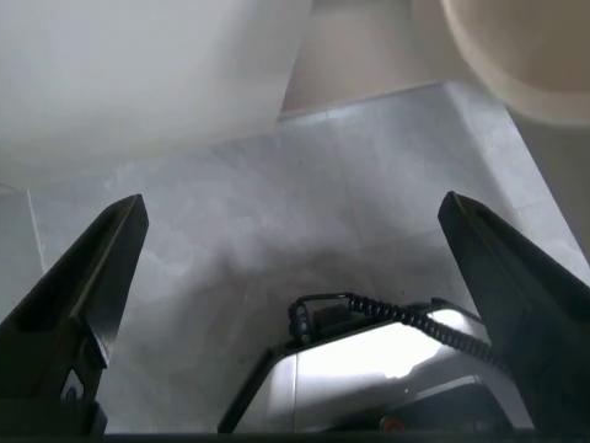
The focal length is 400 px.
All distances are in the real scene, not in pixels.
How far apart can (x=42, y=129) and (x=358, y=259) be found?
1.786ft

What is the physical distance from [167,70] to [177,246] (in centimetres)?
39.0

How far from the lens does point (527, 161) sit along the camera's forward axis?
82.6cm

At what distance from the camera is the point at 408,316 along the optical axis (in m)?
0.489

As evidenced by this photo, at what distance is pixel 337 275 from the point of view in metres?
0.742

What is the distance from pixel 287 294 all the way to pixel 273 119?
311mm

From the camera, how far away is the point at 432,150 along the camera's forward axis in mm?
796

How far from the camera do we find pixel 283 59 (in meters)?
0.412

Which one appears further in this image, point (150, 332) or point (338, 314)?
point (150, 332)

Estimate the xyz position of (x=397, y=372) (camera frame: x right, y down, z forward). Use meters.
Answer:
(0.124, 0.185, 0.495)

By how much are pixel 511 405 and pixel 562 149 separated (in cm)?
38.2

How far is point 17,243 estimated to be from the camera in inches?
23.33

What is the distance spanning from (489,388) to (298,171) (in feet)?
1.475

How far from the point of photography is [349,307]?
0.514 meters

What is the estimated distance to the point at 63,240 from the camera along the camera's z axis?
659 millimetres

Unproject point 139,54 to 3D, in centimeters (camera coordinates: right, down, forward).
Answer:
(-13.0, -13.8, 32.3)

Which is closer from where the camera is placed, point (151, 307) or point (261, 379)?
point (261, 379)

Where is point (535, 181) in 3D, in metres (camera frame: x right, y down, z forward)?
(0.474, -0.079, 0.824)

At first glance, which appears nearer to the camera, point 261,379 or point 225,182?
point 261,379

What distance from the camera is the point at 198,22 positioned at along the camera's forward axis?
0.308 metres

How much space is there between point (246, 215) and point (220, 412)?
1.142 feet
